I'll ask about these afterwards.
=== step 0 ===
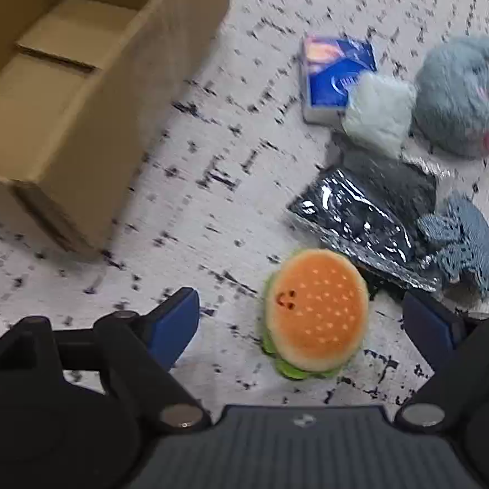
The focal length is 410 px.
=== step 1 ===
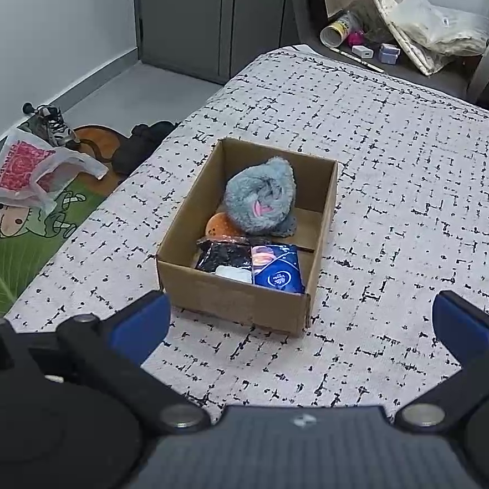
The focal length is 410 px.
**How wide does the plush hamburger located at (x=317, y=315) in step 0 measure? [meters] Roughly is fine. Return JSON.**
{"result_m": 0.05}

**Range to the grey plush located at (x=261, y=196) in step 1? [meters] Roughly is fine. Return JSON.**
{"result_m": 0.46}

